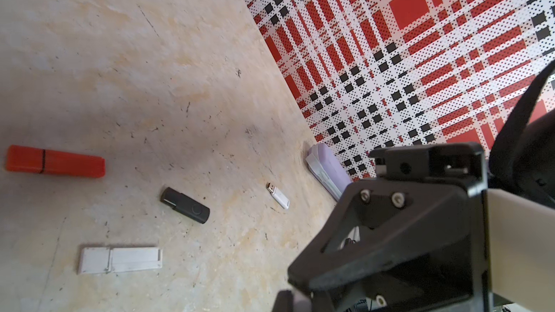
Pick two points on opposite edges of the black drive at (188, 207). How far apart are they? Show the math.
Actual size ≈ 5.6 cm
Edge pixels: (161, 192), (208, 218)
Size in pixels = √((208 − 161)² + (218 − 192)²) = 54 px
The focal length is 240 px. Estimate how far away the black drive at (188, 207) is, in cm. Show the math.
Distance = focal length × actual size / size in pixels = 240 × 5.6 / 54 = 24.9 cm
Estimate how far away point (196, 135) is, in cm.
32.1
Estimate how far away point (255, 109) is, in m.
0.47
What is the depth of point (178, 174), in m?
0.28
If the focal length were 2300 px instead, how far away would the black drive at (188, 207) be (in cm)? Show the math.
Distance = focal length × actual size / size in pixels = 2300 × 5.6 / 54 = 238.5 cm
